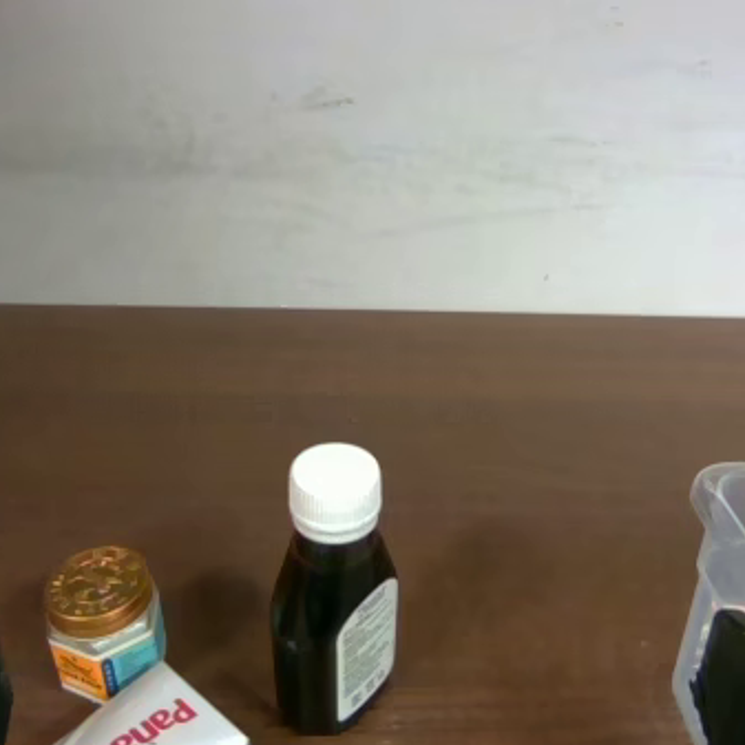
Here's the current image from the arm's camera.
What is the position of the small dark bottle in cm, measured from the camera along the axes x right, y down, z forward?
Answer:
-0.8, 6.2, 23.6
